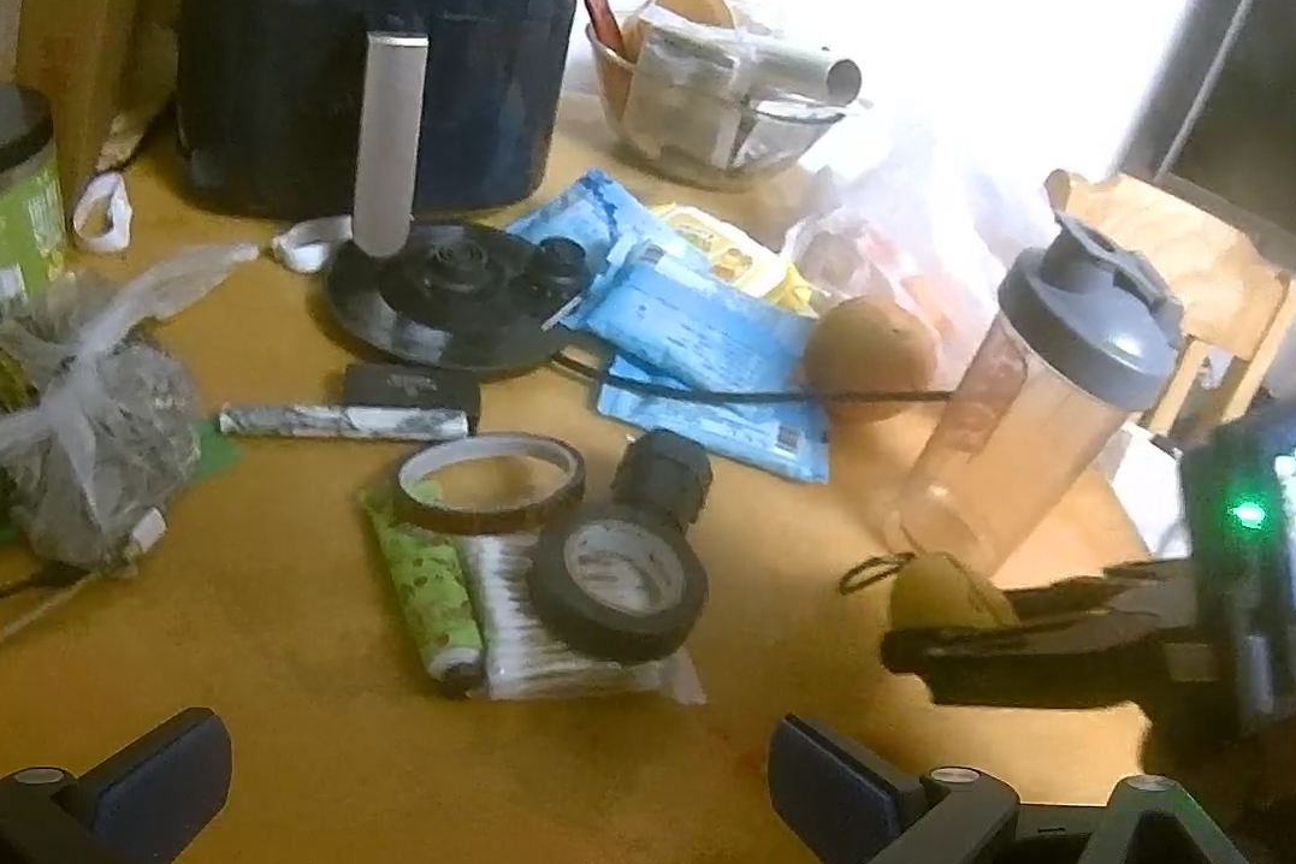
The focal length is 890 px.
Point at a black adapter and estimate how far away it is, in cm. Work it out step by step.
Pixel: (662, 478)
Edge pixels: (623, 456), (707, 495)
Size in pixels = sqrt((707 - 623)^2 + (495 - 456)^2) = 93 px
Physical size: about 3.5 cm
Distance from the camera = focal length * physical size / size in pixels = 890 * 3.5 / 93 = 33.5 cm
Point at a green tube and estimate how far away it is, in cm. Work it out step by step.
Pixel: (421, 598)
Edge pixels: (394, 601), (466, 575)
Size in pixels = sqrt((466 - 394)^2 + (601 - 575)^2) = 77 px
Physical size: about 2.6 cm
Distance from the camera = focal length * physical size / size in pixels = 890 * 2.6 / 77 = 30.1 cm
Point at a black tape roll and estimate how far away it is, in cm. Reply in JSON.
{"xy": [614, 586], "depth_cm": 30.1}
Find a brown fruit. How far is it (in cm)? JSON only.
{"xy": [873, 345], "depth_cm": 38.1}
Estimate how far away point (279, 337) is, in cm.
37.7
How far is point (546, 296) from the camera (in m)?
0.403
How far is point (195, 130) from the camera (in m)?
0.406
